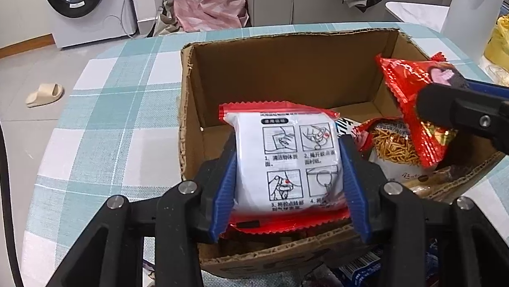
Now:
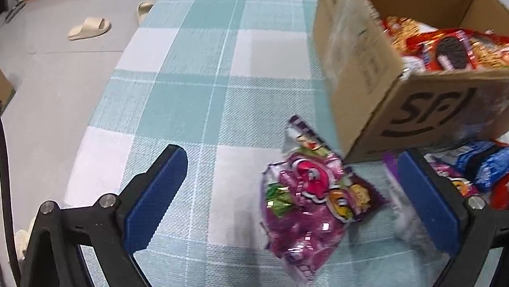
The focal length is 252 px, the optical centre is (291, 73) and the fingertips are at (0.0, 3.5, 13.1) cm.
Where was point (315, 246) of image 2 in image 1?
out of view
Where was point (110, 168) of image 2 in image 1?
[44, 270]
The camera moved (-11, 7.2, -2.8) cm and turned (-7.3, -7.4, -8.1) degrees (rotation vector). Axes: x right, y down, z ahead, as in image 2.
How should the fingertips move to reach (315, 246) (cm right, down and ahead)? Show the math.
Same point in image 1: out of view, so can't triangulate
Estimated depth ≈ 14.3 cm
Right of the camera ≈ 1.7 cm
Down from the camera ≈ 11.8 cm
Offset = (right, down, depth) - fingertips = (1.7, 11.8, 14.3) - (0.0, 3.5, 13.1) = (1.7, 8.3, 1.2) cm
Is that point where the fingertips would close? no
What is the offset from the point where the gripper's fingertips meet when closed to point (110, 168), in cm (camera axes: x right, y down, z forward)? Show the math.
Same point in image 1: (44, 270)
Lens distortion: too large to triangulate
Estimated depth ≈ 19.0 cm
Right of the camera ≈ -18.1 cm
Down from the camera ≈ 9.4 cm
Offset = (right, down, depth) - fingertips = (-18.1, 9.4, 19.0) - (0.0, 3.5, 13.1) = (-18.1, 5.9, 5.9) cm
Is that point where the fingertips would close? no
